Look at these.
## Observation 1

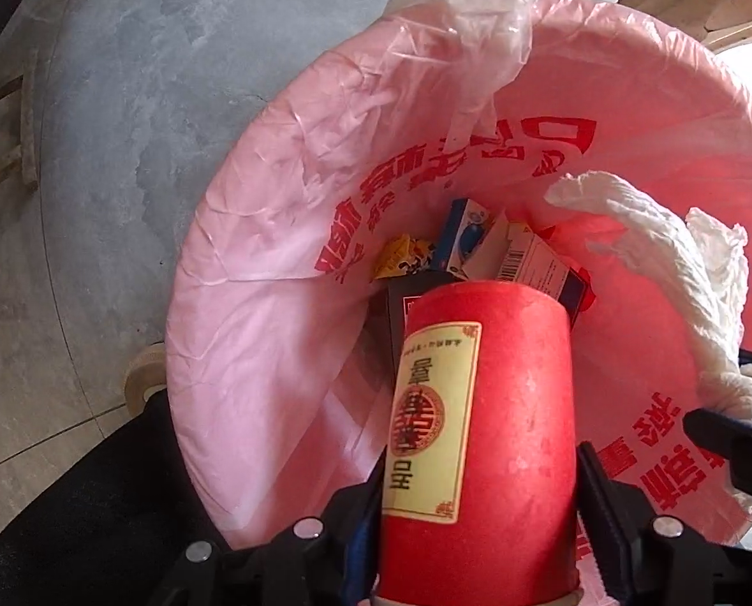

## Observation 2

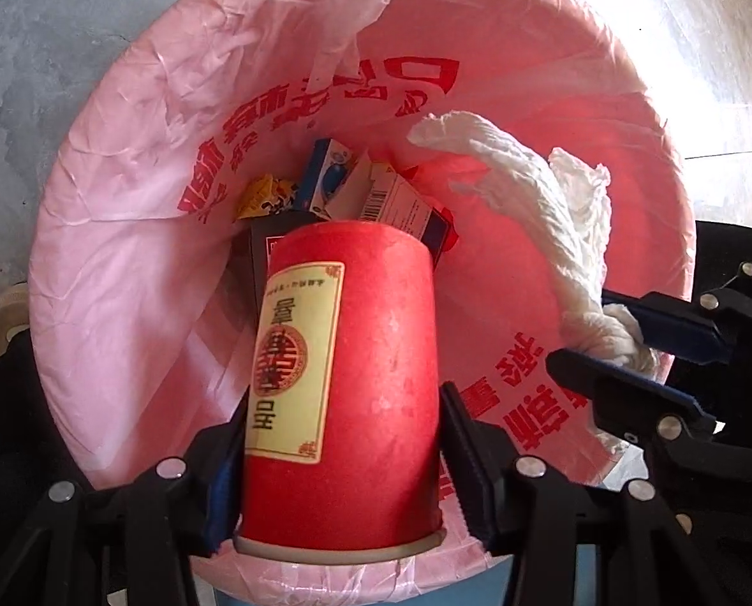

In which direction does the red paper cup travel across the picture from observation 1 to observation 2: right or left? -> left
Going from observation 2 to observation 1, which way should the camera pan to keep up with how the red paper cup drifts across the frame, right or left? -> right
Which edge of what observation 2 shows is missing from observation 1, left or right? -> right
